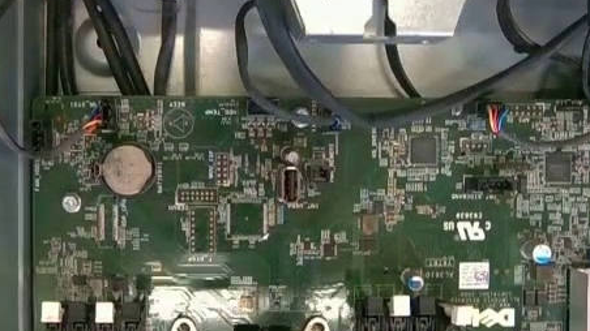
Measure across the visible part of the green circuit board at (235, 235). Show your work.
Physical span ~ 22.7 cm
Edge pixels: (33, 208), (568, 281)
Span in pixels = sqrt((568 - 33)**2 + (281 - 208)**2) = 540 px
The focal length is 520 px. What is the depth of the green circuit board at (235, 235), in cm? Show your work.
Depth = focal length * physical span / span in pixels = 520 * 22.7 / 540 = 21.9 cm
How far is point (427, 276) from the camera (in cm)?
21.7
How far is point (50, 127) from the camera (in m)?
0.210
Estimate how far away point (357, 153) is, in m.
0.215
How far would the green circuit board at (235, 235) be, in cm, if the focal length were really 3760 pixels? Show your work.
Depth = focal length * physical span / span in pixels = 3760 * 22.7 / 540 = 158.1 cm
